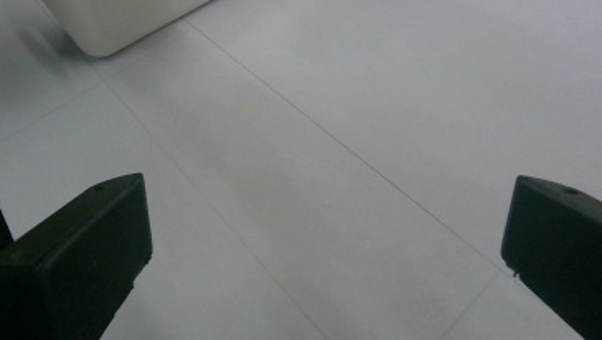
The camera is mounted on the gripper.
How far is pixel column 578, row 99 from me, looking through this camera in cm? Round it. 25 centimeters
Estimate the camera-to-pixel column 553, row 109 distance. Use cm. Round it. 25 centimeters
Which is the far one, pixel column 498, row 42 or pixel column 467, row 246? pixel column 498, row 42
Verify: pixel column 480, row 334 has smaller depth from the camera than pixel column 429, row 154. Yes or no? yes
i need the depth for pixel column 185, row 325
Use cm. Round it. 19 centimeters
